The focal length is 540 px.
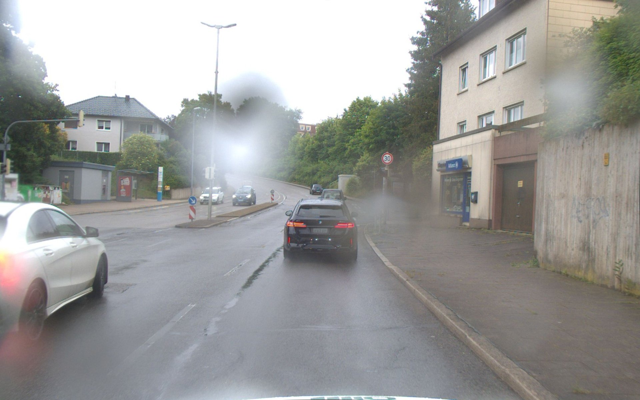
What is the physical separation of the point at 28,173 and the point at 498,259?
40.1 m

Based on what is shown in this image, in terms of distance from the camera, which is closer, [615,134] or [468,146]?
[615,134]

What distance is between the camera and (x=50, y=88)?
38755 mm

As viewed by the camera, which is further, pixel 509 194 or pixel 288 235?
pixel 509 194

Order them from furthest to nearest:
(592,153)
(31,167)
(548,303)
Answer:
(31,167)
(592,153)
(548,303)

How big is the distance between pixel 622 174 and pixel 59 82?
3877 cm

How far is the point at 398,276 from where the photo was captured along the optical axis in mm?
10437

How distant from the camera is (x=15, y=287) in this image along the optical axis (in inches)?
192

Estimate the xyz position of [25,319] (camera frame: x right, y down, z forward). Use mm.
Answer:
(-2729, 1064, 4908)

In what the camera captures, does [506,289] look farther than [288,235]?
No

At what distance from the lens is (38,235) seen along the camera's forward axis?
19.2 ft

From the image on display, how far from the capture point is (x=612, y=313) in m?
6.74

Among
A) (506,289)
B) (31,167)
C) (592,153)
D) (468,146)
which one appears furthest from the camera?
(31,167)

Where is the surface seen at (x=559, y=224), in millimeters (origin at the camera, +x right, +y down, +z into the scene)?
(4828, 552, 11069)

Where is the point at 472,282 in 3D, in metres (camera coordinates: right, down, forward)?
(2.52, 1.39, 9.19)

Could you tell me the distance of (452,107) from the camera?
1153 inches

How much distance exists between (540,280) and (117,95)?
76.3 meters

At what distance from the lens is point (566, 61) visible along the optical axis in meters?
12.7

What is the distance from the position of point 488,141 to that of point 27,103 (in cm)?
3114

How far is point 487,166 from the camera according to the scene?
20.2 metres

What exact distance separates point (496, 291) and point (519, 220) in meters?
10.9

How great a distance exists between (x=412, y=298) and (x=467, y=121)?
2056 cm

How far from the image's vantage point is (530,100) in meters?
21.4
